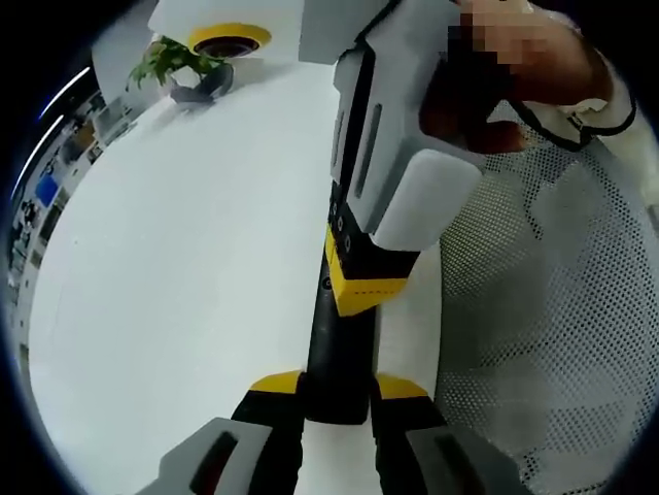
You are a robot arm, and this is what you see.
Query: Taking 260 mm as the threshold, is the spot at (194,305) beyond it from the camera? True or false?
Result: false
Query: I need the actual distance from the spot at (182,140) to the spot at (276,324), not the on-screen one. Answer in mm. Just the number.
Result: 358
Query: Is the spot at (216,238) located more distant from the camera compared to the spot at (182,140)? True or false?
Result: false
